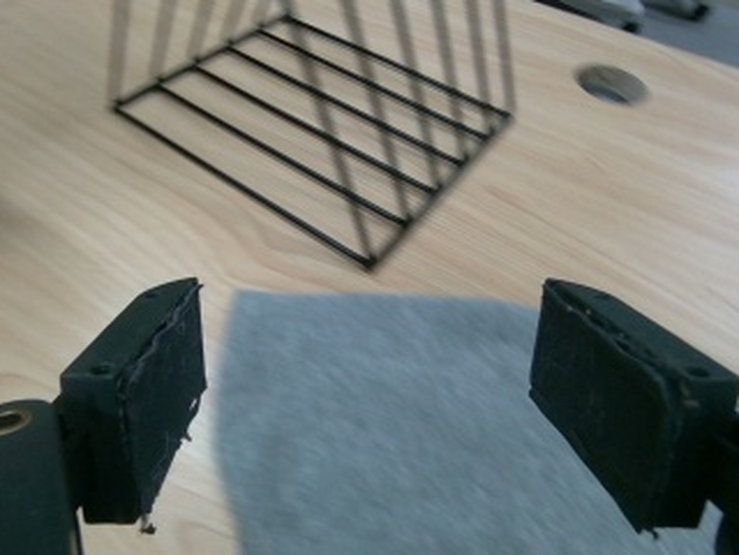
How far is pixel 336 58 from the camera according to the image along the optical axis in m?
0.347

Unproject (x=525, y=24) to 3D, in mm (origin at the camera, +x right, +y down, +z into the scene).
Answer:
(123, -201, 408)

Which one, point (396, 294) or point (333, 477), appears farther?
point (396, 294)

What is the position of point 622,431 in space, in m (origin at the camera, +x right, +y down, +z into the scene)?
(0.037, 0.022, 0.077)

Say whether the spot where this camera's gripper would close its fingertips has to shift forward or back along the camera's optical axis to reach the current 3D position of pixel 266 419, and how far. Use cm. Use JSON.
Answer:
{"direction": "forward", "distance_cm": 7.1}

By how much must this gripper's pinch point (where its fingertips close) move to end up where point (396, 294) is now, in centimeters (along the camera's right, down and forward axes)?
(1.3, 0.1, 11.3)

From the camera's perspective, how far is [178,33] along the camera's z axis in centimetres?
34.7

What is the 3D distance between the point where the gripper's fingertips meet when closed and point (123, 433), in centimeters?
6.0

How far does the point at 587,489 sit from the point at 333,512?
9.3cm

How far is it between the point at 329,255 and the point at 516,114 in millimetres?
173

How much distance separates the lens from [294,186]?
0.878ft

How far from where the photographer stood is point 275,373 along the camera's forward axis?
0.641ft

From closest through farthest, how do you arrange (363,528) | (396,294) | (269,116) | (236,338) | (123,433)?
(123,433) → (363,528) → (236,338) → (396,294) → (269,116)

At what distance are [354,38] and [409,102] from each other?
0.085 meters

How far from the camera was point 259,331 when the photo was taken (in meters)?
0.203

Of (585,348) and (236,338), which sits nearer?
(585,348)

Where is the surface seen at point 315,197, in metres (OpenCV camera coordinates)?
(-0.029, -0.042, 0.265)

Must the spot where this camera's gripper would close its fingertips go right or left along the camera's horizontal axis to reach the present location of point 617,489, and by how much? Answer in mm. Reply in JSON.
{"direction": "right", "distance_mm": 38}

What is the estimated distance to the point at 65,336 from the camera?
19.9 cm

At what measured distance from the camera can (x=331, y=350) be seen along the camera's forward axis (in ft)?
0.678

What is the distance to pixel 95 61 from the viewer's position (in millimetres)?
317

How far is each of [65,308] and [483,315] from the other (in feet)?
0.597

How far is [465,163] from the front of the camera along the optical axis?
0.295 meters

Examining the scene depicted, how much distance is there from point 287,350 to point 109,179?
0.143 metres

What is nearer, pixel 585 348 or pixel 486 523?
pixel 585 348

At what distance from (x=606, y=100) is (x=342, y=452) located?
1.004ft

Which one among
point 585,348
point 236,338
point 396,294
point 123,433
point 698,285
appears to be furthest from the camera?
point 698,285
